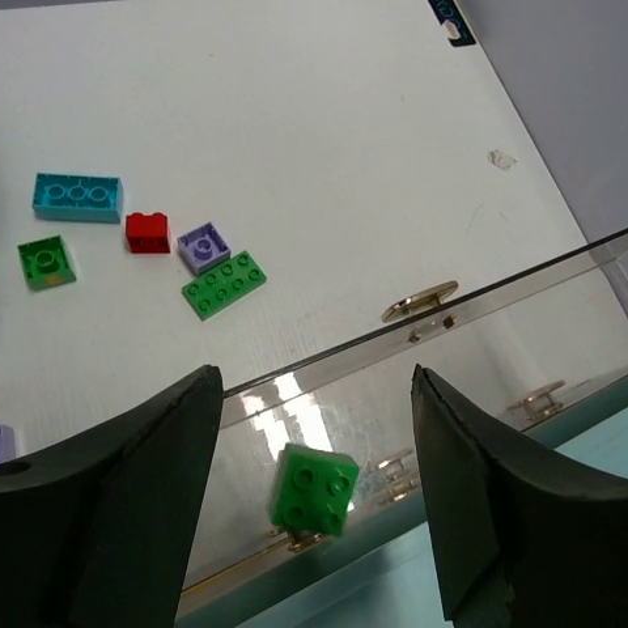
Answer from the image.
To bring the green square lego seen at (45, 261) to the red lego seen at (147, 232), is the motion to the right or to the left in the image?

right

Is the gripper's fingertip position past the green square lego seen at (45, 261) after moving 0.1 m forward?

nope

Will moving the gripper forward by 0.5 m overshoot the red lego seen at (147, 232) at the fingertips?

yep

